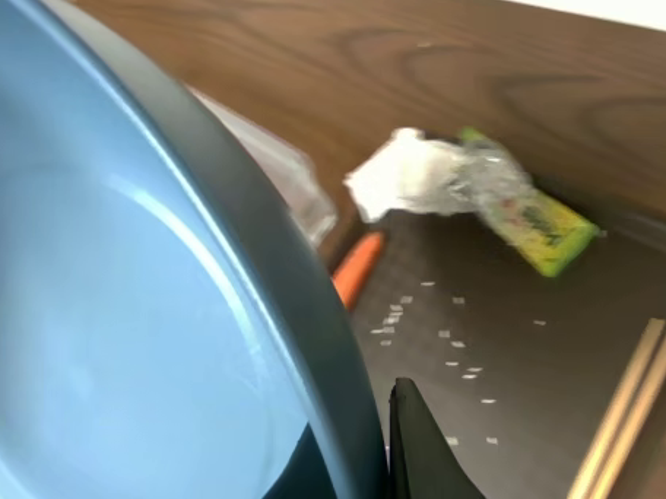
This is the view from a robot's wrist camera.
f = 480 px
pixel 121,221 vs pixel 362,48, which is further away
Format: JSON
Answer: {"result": "pixel 362,48"}
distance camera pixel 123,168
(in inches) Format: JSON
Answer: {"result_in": 4.3}
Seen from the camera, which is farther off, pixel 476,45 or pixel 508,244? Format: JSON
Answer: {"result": "pixel 476,45"}
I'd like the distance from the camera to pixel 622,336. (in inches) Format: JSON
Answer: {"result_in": 13.5}
